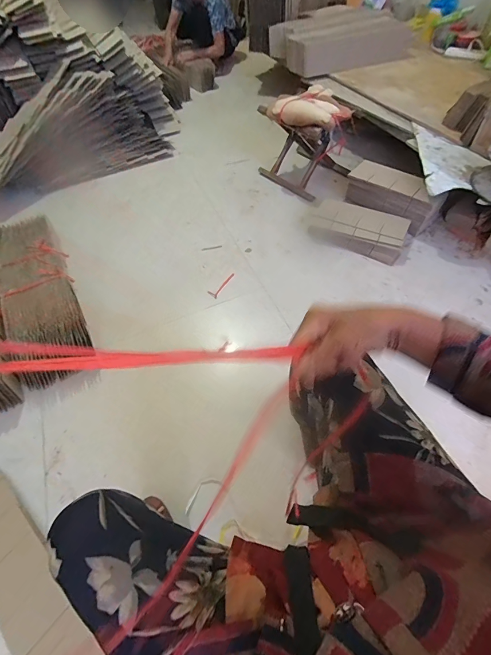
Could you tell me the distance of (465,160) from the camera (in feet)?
3.622

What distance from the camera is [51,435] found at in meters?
0.901

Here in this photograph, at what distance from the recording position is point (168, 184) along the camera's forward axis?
1539mm

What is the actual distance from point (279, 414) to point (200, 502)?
0.994 feet

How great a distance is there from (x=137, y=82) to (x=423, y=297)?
1671 millimetres

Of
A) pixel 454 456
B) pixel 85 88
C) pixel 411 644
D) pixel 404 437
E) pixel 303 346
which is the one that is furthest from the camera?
pixel 85 88

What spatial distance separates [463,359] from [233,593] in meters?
0.354

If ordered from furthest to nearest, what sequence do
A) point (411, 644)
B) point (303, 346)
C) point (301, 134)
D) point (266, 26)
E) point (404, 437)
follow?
point (266, 26) → point (301, 134) → point (404, 437) → point (303, 346) → point (411, 644)

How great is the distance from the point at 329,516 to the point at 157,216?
129.0cm

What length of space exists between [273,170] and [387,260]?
0.691 m

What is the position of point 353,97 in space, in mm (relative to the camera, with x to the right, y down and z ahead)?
(483, -1031, 1459)

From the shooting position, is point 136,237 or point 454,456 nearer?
point 454,456

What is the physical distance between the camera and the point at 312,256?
1.231m

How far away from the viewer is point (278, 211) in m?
1.382

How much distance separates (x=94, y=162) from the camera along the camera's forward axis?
158.7cm

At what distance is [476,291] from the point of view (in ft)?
3.603

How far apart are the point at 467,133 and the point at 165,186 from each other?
121.4cm

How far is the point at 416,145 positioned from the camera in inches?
47.07

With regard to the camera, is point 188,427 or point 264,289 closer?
point 188,427

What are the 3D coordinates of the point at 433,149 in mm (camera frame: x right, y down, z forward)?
(663, -629, 1149)

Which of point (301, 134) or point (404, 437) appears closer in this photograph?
point (404, 437)

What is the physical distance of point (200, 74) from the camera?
6.680 feet

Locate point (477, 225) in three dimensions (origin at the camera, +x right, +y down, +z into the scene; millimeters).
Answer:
(845, -372, 1190)
